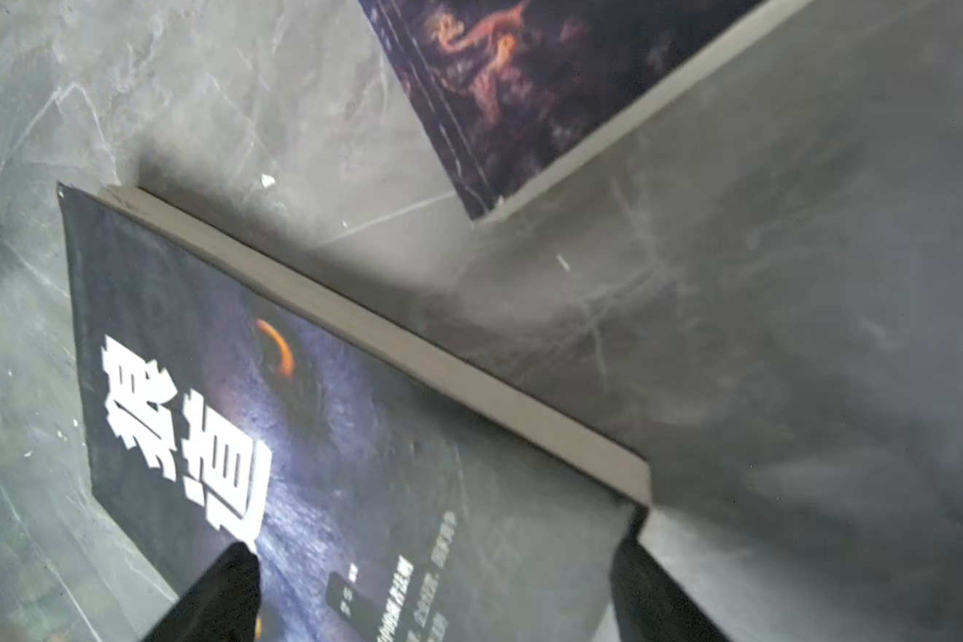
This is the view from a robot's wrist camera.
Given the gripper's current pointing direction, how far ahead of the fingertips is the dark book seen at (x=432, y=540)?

Approx. 2.2cm

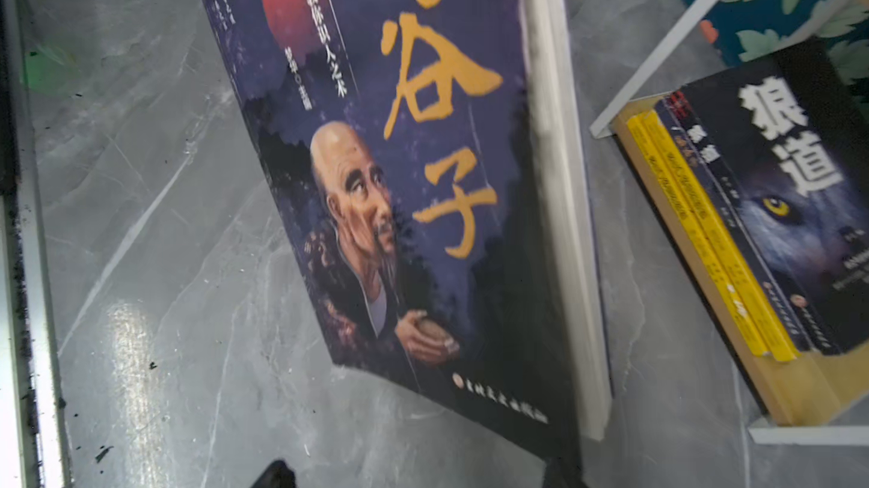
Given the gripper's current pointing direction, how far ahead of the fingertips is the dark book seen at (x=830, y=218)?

Approx. 22.3cm

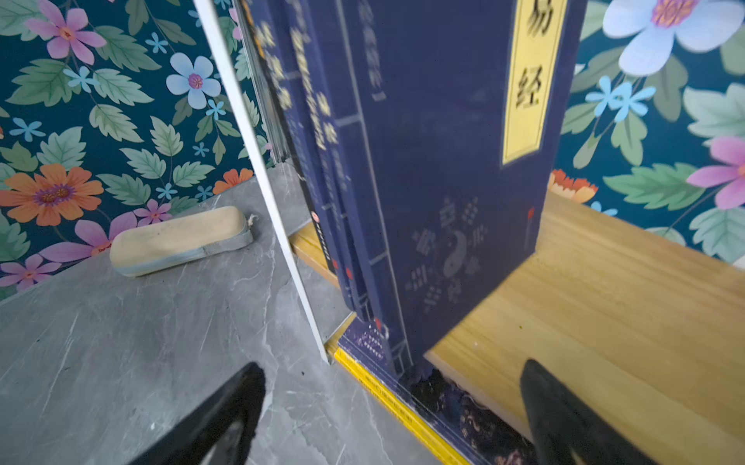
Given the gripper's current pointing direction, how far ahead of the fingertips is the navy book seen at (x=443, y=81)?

Approx. 4.9cm

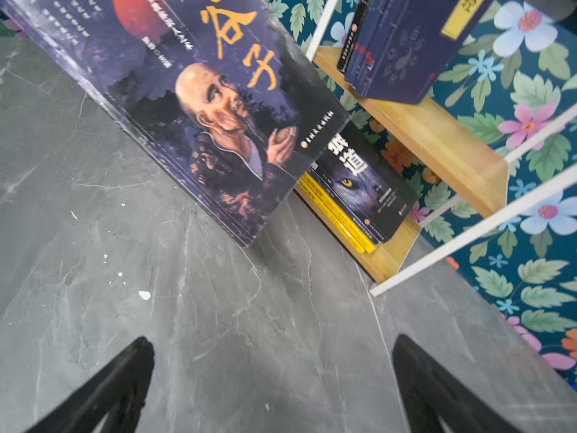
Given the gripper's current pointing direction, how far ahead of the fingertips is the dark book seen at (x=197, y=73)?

Approx. 14.3cm

